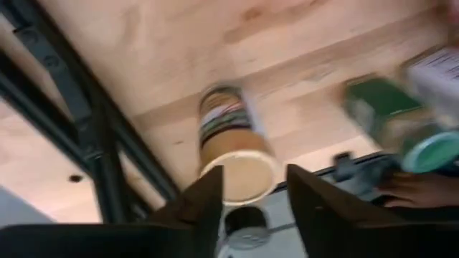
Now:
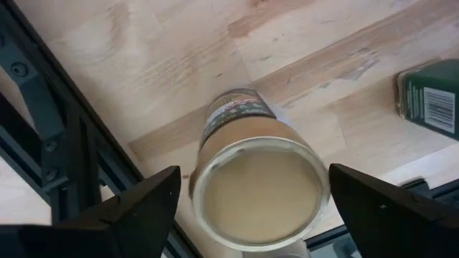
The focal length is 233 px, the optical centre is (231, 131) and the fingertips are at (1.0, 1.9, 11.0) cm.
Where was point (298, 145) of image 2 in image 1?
[264, 154]
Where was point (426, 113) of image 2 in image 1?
[357, 115]
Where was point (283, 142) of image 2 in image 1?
[255, 153]
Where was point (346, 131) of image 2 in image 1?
[302, 118]
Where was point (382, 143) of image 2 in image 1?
[327, 127]
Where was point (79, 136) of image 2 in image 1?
[103, 117]
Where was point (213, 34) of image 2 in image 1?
[211, 39]
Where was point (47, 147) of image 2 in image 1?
[81, 128]
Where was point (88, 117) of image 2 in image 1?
[104, 98]
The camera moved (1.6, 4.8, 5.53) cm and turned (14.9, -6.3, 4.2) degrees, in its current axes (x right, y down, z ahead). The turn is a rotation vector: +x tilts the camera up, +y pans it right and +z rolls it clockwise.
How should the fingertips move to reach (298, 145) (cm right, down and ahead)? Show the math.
In image 1: (264, 154)
Lens distortion: small
Corrected for the turn = (264, 154) rotated by (-14.9, 6.3, -4.2) degrees = (298, 216)
Disparity in y = 216 - 145 = 71 px
Pixels from centre = 216 - 131 = 85 px
Depth = (focal length * move down - pixels from centre * move ahead) / disparity = (233 * 4.8 - 85 * 5.53) / 71 = (1118.4 - 470.05) / 71 = 648.35 / 71 = 9.1 cm
Right of the camera = (x - centre x) * depth / focal length = (298 - 231) * 9.1 / 233 = 2.6 cm
Down from the camera = (y - centre y) * depth / focal length = (145 - 131) * 9.1 / 233 = 0.5 cm
Offset = (right, down, depth) - fingertips = (2.6, 0.5, 9.1) - (1.0, 1.9, 11.0) = (1.6, -1.4, -1.9) cm
Between the fingers? no
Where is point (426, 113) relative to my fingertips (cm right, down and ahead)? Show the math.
In image 1: (357, 115)
Lens distortion: small
Corrected for the turn = (357, 115) rotated by (-14.9, 6.3, -4.2) degrees = (395, 166)
Disparity in y = 166 - 113 = 53 px
Pixels from centre = 166 - 131 = 35 px
Depth = (focal length * move down - pixels from centre * move ahead) / disparity = (233 * 4.8 - 35 * 5.53) / 53 = (1118.4 - 193.55) / 53 = 924.85 / 53 = 17.4 cm
Right of the camera: about 14.7 cm
Down from the camera: about -1.4 cm
Offset = (right, down, depth) - fingertips = (14.7, -1.4, 17.4) - (1.0, 1.9, 11.0) = (13.7, -3.3, 6.4) cm
Between the fingers? no
